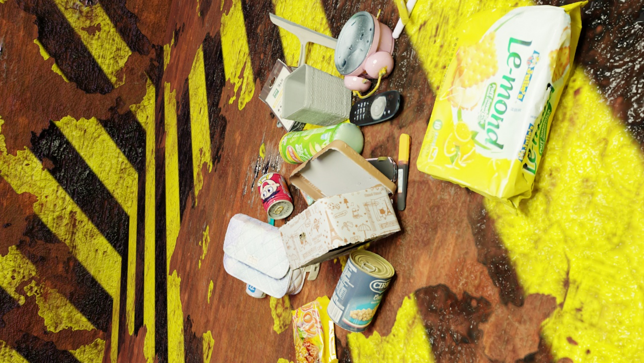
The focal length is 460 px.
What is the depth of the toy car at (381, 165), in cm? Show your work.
Opposite edges: (367, 158), (395, 181)
Real size across the line of sight ≈ 6.3 cm
Apparent size = √((395 - 367)² + (181 - 158)²) = 36 px
Depth = focal length × real size / apparent size = 460 × 6.3 / 36 = 80.5 cm
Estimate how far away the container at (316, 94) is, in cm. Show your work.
Opposite edges: (282, 94), (352, 94)
Real size across the line of sight ≈ 13.7 cm
Apparent size = 352 - 282 = 70 px
Depth = focal length × real size / apparent size = 460 × 13.7 / 70 = 90.0 cm
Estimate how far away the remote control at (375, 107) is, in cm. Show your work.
Opposite edges: (349, 116), (400, 102)
Real size across the line of sight ≈ 9.4 cm
Apparent size = √((400 - 349)² + (116 - 102)²) = 53 px
Depth = focal length × real size / apparent size = 460 × 9.4 / 53 = 81.6 cm
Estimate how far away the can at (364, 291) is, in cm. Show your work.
Opposite edges: (377, 254), (341, 327)
Real size across the line of sight ≈ 13.1 cm
Apparent size = √((377 - 341)² + (327 - 254)²) = 81 px
Depth = focal length × real size / apparent size = 460 × 13.1 / 81 = 74.4 cm
